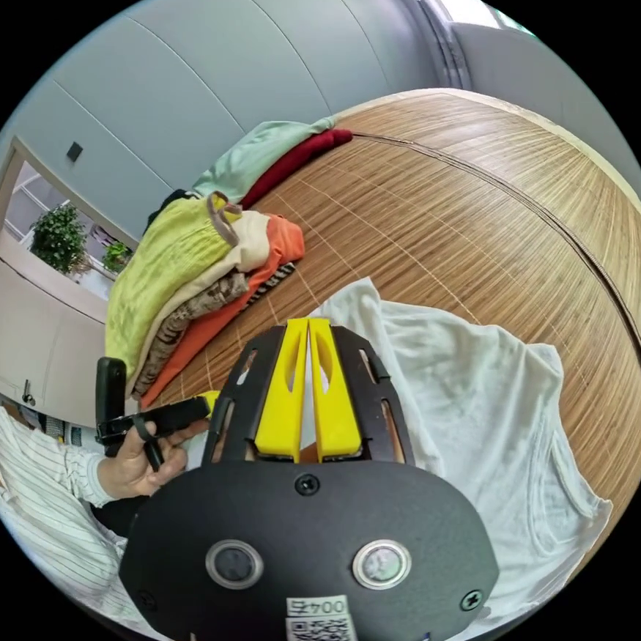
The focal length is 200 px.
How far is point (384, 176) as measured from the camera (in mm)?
281

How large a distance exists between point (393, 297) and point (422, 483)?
0.17 meters

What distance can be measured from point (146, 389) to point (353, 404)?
1.247 ft

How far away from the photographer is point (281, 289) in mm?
266

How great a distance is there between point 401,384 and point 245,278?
21.9 centimetres

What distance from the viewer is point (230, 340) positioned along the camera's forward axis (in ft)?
0.87

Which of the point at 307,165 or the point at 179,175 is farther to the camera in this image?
the point at 179,175

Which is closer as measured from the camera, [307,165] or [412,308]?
[412,308]

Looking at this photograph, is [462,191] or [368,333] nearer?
[368,333]

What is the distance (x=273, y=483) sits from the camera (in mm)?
42

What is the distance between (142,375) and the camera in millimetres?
243

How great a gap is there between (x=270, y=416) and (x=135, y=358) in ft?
0.96

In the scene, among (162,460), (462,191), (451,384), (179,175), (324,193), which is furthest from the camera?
(179,175)

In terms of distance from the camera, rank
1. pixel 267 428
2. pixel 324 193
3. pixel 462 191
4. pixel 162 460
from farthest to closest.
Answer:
pixel 324 193 > pixel 462 191 > pixel 162 460 > pixel 267 428

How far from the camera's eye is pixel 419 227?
217mm

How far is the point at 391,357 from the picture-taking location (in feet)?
0.51

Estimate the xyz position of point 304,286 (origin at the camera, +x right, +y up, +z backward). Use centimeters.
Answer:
(-2.0, 4.3, -25.1)

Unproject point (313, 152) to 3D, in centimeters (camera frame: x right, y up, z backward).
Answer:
(-1.2, 40.1, -39.4)

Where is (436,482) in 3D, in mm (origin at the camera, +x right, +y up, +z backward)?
(34, -45, -41)

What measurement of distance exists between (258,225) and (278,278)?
82 millimetres

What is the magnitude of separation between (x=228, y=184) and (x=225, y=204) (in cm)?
25.8

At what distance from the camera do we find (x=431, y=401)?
0.14m

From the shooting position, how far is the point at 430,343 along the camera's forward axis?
0.15 m
